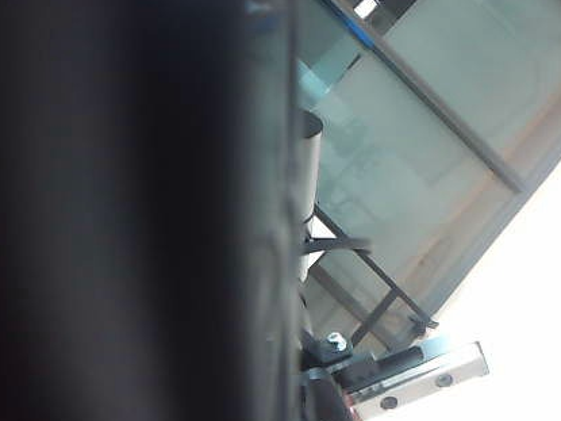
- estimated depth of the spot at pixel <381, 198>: 2.7 m
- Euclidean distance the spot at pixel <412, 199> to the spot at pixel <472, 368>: 2.6 m
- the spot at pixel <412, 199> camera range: 2.7 m
